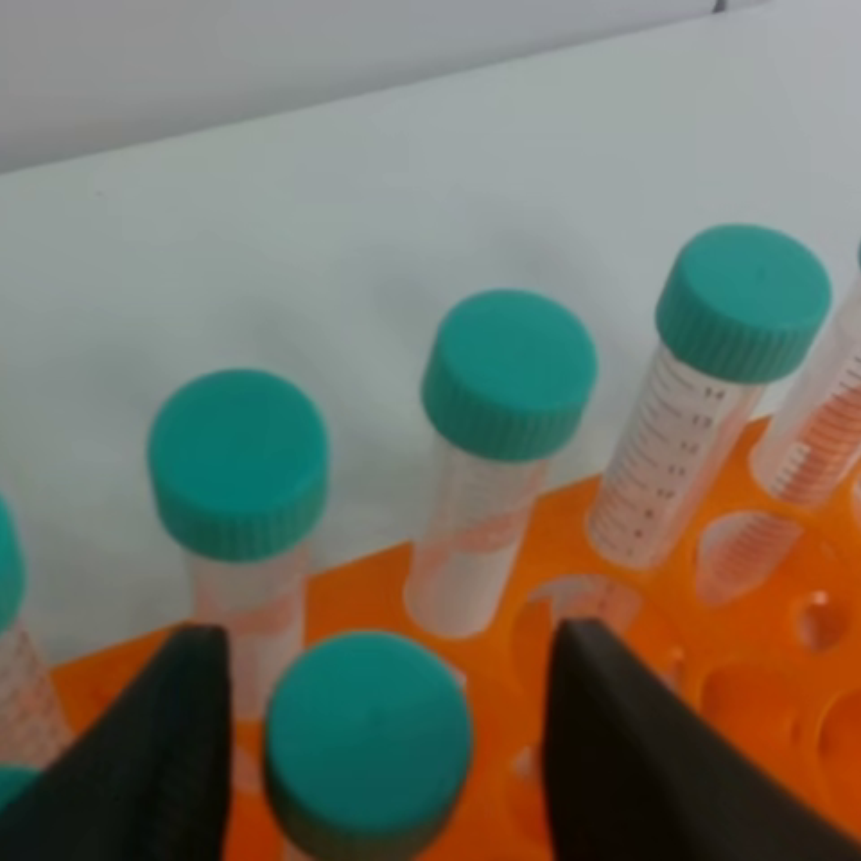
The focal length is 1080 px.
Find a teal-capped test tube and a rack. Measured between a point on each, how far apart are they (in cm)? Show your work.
Teal-capped test tube: at (368, 734), depth ~ 10.2 cm
Rack: at (784, 682), depth ~ 20.1 cm
Difference in the image plane ~ 7.9 cm
Depth difference = 20.1 - 10.2 = 9.9 cm
Straight-line distance = sqrt(difference in the image plane**2 + depth difference**2) = sqrt(7.9**2 + 9.9**2) = 12.7 cm
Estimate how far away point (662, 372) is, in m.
0.158
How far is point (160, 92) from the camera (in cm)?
34.1
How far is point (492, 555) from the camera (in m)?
0.168
